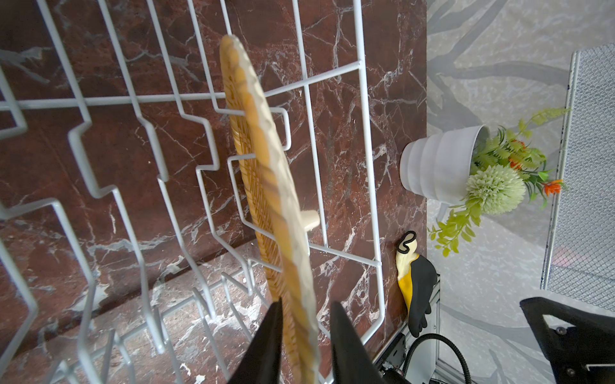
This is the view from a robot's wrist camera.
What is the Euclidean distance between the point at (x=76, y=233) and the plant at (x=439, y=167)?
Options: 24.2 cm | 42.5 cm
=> 42.5 cm
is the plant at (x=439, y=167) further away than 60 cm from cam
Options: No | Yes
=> No
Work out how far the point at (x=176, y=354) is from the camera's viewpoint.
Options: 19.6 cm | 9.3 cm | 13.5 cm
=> 19.6 cm
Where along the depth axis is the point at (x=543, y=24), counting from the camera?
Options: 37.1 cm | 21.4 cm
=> 37.1 cm
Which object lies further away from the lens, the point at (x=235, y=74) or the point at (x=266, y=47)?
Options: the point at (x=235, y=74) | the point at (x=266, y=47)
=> the point at (x=266, y=47)
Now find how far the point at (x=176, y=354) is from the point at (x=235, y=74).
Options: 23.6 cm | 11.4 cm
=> 23.6 cm
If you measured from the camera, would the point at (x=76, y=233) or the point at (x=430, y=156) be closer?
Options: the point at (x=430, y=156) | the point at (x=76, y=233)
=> the point at (x=76, y=233)
